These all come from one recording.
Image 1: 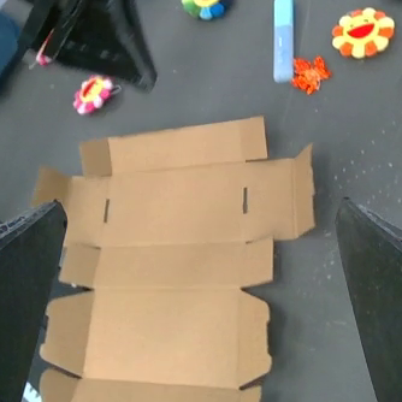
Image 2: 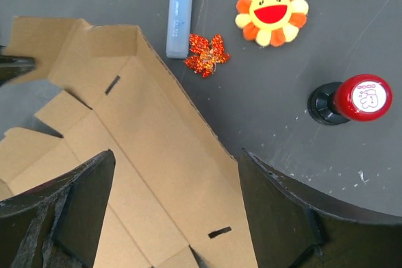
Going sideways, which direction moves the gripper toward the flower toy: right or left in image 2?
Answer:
Right.
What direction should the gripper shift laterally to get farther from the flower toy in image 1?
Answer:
Left.
